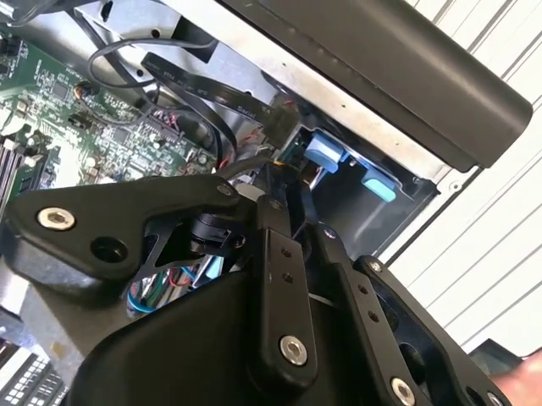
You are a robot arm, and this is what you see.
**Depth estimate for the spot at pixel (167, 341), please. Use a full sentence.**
Along the camera's viewing axis, the spot at pixel (167, 341) is 63 millimetres out.

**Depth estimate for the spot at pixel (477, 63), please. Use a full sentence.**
Along the camera's viewing axis, the spot at pixel (477, 63) is 131 millimetres out.

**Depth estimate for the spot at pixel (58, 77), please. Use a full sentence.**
Along the camera's viewing axis, the spot at pixel (58, 77) is 280 millimetres out.

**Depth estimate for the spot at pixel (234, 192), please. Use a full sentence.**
Along the camera's viewing axis, the spot at pixel (234, 192) is 115 millimetres out.

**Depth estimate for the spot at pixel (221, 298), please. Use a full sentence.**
Along the camera's viewing axis, the spot at pixel (221, 298) is 79 millimetres out.

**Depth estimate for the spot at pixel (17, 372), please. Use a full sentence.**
Along the camera's viewing axis, the spot at pixel (17, 372) is 354 millimetres out.

